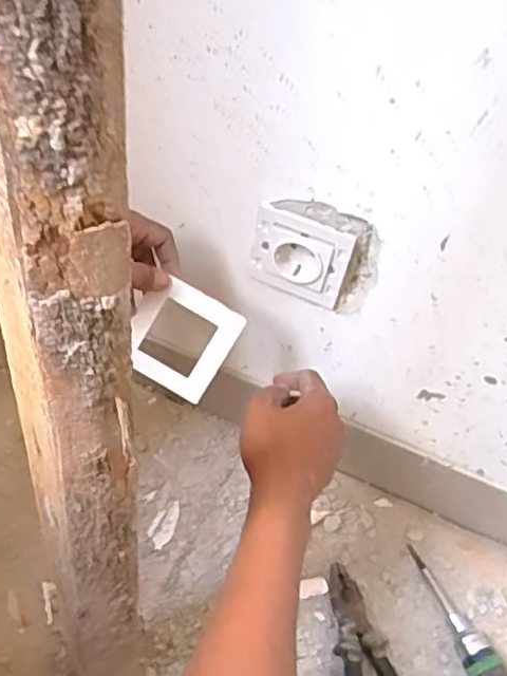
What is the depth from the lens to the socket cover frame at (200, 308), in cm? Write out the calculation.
Edges: (136, 300), (229, 353)
Actual size parallel to the image plane ≈ 9.1 cm
Size in pixels = √((229 − 136)² + (353 − 300)²) = 107 px
Focal length ≈ 640 px
Depth = focal length × actual size ÷ size in pixels = 640 × 9.1 ÷ 107 = 54.4 cm
